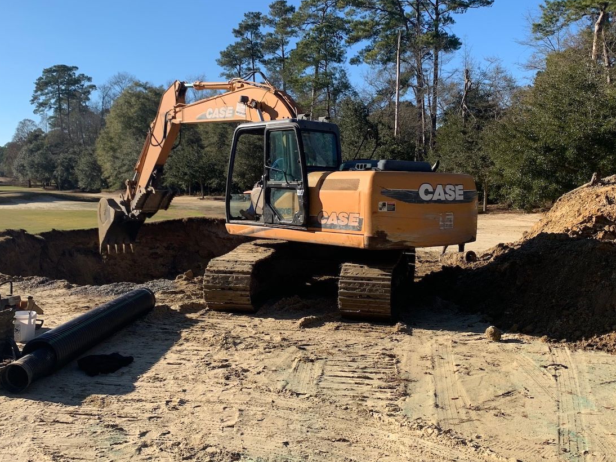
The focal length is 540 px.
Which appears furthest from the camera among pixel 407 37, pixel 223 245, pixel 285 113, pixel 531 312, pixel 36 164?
pixel 36 164

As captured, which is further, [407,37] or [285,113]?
[407,37]

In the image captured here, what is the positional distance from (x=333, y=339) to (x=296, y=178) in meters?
2.43

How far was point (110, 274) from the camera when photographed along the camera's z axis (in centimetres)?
1489

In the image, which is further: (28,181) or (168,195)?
(28,181)

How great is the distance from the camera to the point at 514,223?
2140 cm

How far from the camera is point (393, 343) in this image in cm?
666

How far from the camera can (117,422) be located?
4.46 m

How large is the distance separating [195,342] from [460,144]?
2289 cm

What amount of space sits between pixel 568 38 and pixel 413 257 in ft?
89.3

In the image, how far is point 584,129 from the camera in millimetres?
16002

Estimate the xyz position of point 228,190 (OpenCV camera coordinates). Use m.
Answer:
(-1.27, -0.65, 8.61)

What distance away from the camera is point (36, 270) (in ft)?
44.4

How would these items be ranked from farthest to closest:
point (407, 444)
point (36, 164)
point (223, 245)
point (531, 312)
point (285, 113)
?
point (36, 164) > point (223, 245) > point (285, 113) > point (531, 312) > point (407, 444)

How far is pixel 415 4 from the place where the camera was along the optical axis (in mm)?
35130

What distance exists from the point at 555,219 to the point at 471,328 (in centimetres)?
388

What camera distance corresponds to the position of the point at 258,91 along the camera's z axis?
9.41 m

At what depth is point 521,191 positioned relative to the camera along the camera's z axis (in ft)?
59.6

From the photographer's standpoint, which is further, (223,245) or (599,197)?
(223,245)

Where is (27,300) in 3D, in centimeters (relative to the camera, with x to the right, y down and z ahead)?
(-364, 90, 698)

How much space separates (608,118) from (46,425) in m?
16.5

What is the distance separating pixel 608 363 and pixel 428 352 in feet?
6.33

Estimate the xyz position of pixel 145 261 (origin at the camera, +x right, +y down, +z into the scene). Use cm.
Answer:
(-487, 92, 1612)
